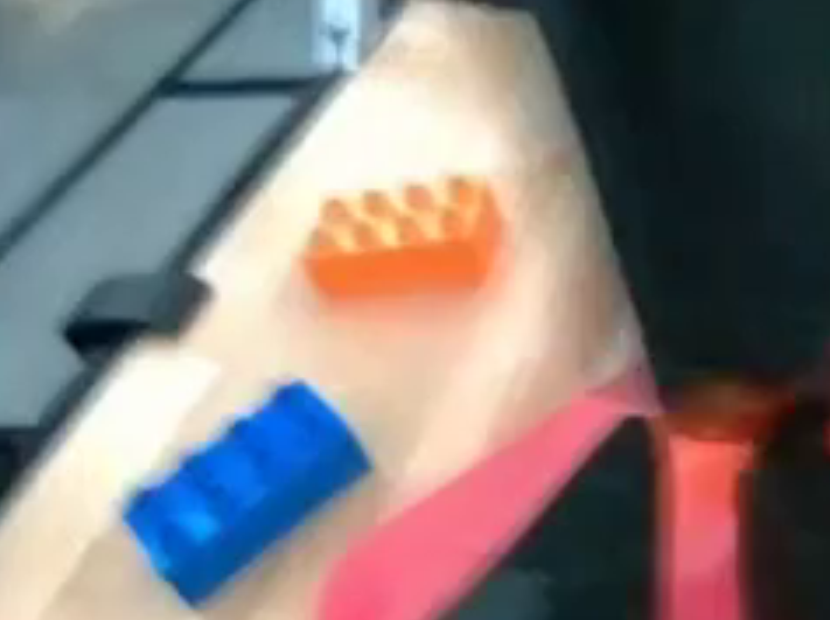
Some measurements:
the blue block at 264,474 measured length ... 0.063 metres.
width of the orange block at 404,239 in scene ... 0.038 metres.
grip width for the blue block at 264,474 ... 0.033 metres.
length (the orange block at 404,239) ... 0.070 metres.
